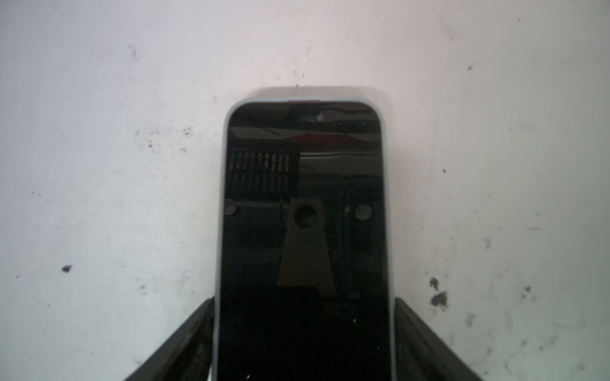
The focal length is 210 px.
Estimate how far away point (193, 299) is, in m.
0.097
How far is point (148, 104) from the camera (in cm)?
10.9
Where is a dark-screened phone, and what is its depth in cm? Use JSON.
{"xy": [304, 198], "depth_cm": 9.2}
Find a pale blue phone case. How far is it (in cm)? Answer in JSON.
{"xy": [224, 198], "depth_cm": 9.2}
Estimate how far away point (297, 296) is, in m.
0.087
